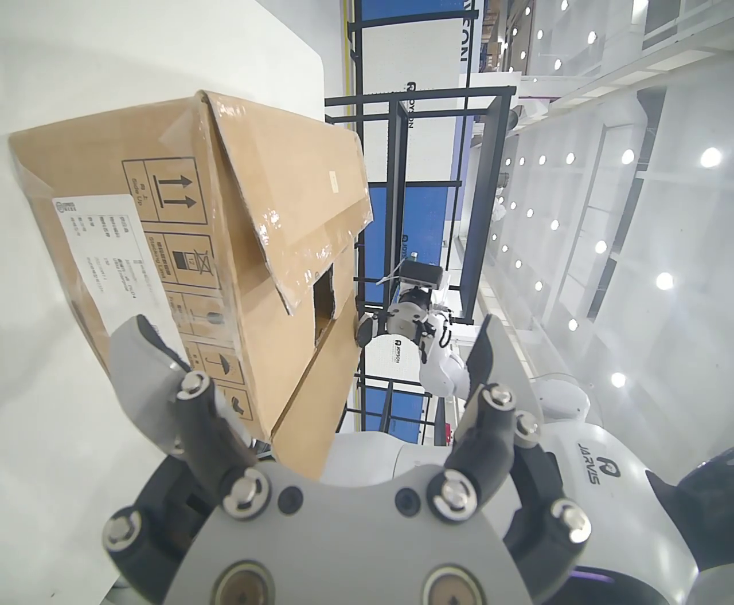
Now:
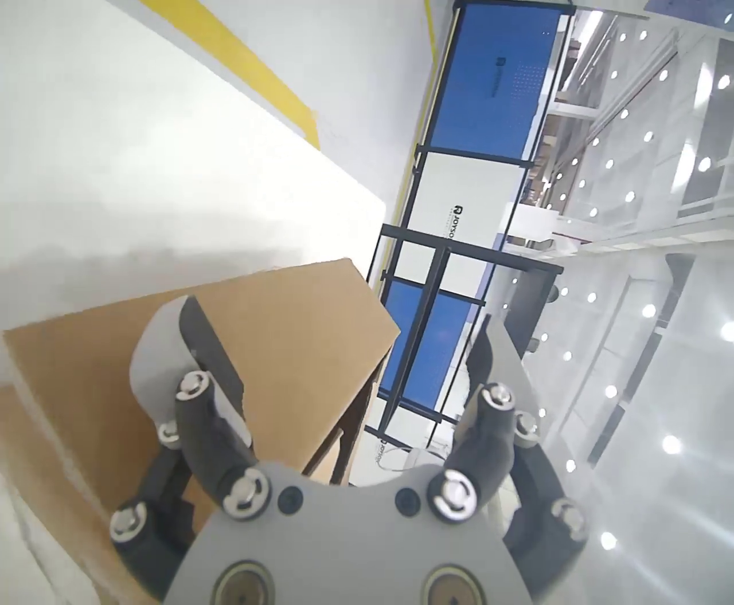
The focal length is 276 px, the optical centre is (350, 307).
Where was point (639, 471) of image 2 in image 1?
[637, 312]
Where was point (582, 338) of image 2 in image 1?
[566, 203]
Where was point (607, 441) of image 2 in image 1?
[603, 293]
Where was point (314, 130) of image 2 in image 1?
hidden
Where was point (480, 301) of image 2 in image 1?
[456, 182]
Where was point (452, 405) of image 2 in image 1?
[453, 297]
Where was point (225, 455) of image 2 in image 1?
on the gripper
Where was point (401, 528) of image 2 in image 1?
on the gripper
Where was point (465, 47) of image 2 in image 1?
out of view
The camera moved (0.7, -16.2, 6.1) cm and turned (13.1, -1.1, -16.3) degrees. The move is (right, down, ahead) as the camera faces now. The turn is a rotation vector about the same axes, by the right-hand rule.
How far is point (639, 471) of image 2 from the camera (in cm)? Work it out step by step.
In image 1: (637, 312)
Lens distortion: too large to triangulate
Estimated depth ≈ 318.7 cm
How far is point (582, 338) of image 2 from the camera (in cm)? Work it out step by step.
In image 1: (566, 203)
Lens distortion: too large to triangulate
Estimated depth ≈ 455.8 cm
